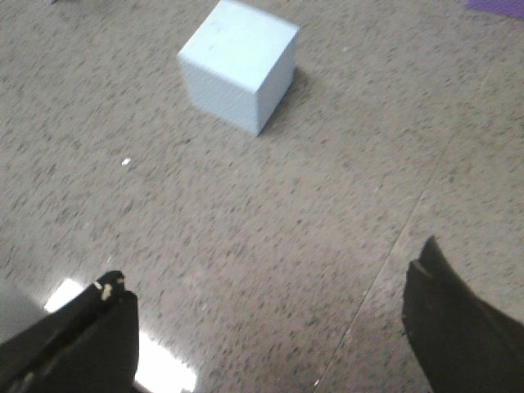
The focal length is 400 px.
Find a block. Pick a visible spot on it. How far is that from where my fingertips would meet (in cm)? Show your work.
Where the fingertips would meet: at (267, 296), depth: about 11.7 cm
Block: at (237, 60), depth: about 25.9 cm
Forward = object depth - fingertip depth = 25.9 - 11.7 = 14.2 cm
Right of the fingertips: about -1.8 cm
Down from the fingertips: about -11.4 cm
Total distance = sqrt(forward^2 + right^2 + down^2) = sqrt(14.2^2 + (-1.8)^2 + (-11.4)^2) = 18.3 cm
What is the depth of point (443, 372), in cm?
9.5
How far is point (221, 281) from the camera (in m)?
0.258
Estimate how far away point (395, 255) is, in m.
0.265
